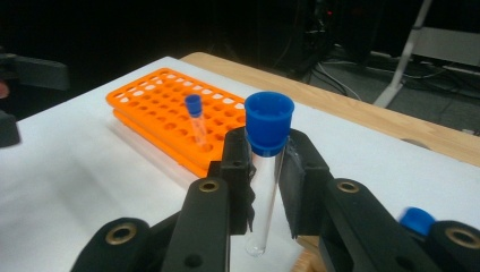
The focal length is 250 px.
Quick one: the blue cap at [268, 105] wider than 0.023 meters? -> No.
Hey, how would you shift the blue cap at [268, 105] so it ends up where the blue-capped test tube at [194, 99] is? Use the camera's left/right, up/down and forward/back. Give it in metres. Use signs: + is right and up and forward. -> -0.052, +0.026, +0.161
